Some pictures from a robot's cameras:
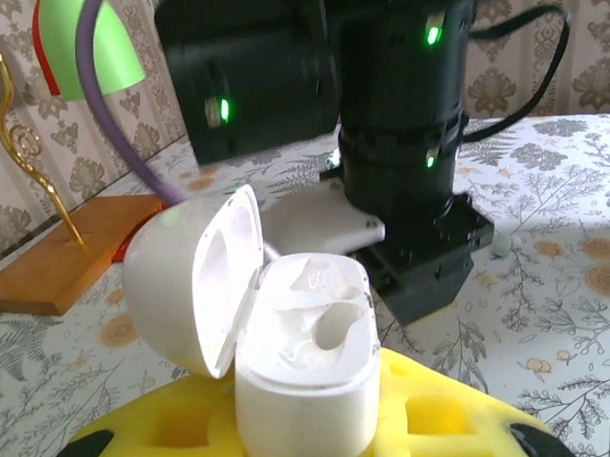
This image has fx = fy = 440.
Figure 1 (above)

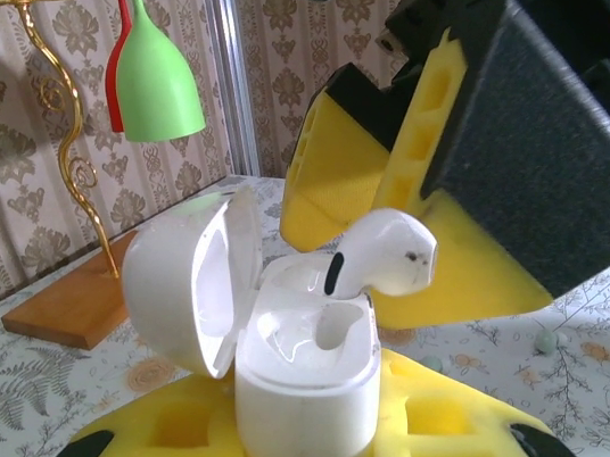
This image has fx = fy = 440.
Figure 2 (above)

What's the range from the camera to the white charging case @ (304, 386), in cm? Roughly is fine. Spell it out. five centimetres
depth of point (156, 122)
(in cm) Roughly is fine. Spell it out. forty-three centimetres
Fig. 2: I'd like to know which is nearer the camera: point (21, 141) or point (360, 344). point (360, 344)
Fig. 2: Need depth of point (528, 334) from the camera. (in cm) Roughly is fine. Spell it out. thirty-nine centimetres
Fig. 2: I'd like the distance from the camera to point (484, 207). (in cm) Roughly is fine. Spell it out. eight centimetres
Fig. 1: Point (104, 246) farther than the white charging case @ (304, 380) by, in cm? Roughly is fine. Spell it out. forty-four centimetres
